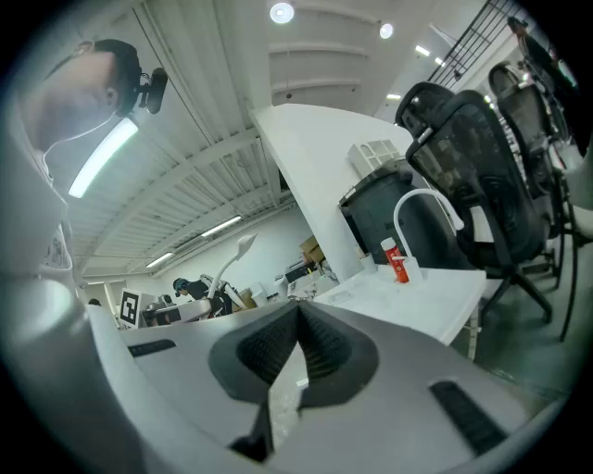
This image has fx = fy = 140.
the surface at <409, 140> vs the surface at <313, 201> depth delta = 1.17 m.
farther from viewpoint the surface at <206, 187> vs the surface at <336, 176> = The surface at <206, 187>.
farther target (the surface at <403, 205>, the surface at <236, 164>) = The surface at <236, 164>.
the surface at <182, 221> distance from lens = 2.95 m.
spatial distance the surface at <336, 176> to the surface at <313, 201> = 1.27 m.
